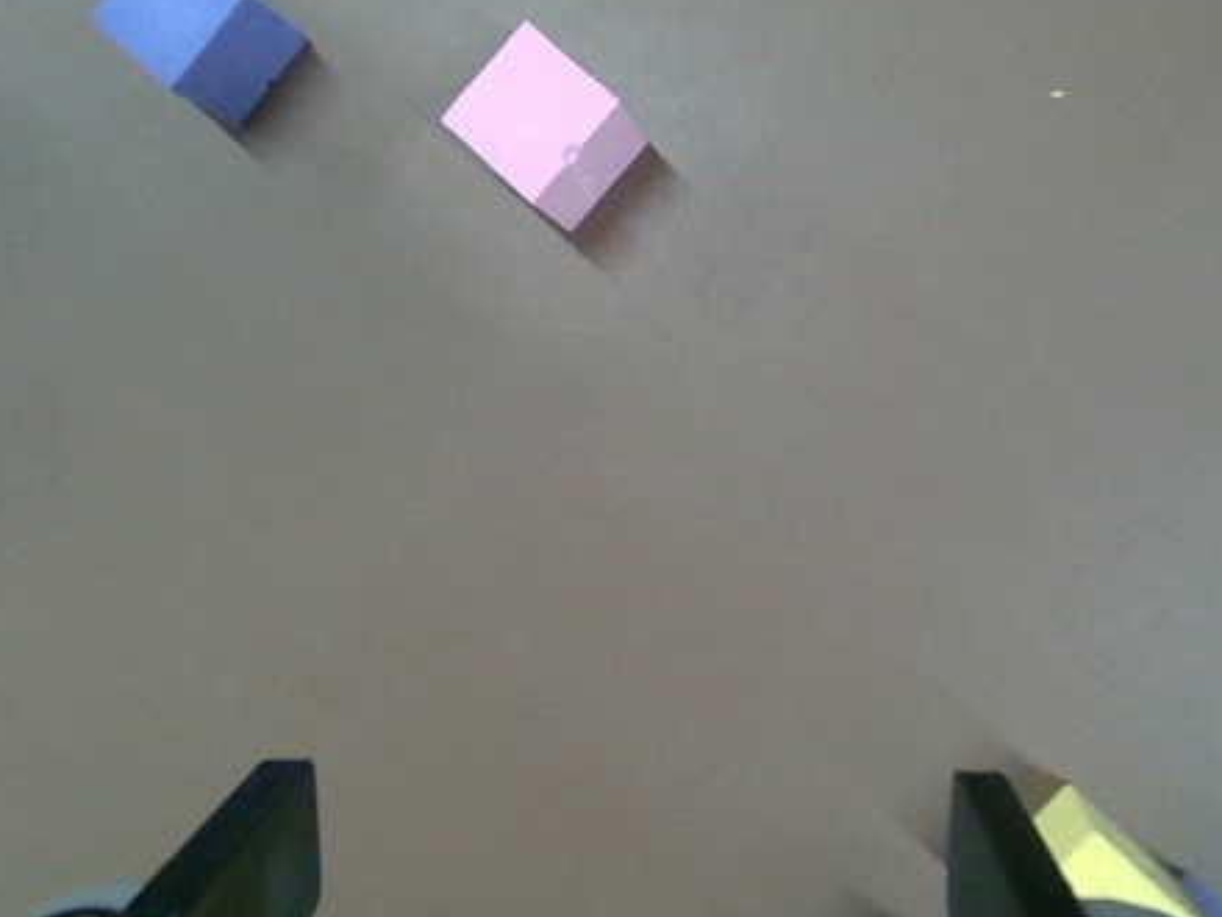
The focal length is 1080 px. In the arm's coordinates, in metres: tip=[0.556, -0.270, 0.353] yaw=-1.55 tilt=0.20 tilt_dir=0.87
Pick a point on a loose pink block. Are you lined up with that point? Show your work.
Loose pink block: at (545, 123)
Spot straight below the gripper: (796, 579)
Offset right in the image ≈ -0.102 m
Offset up in the image ≈ 0.208 m
Image right, in the arm's axes = (cos(yaw), sin(yaw)) = (cos(-1.55), sin(-1.55)) = (0.021, -1.000)
Image up, in the arm's axes = (-sin(yaw), cos(yaw)) = (1.000, 0.021)
Move = offset right * image right + offset up * image up = -0.102 * (0.021, -1.000) + 0.208 * (1.000, 0.021) = (0.206, 0.106) m
Goal = tip + move = (0.556, -0.270) + (0.206, 0.106) = (0.762, -0.164) m
Distance to move = sqrt(0.206^2 + 0.106^2) = 0.232 m
Lined up (within 0.02 m)? 0.232 >= 0.02, so no
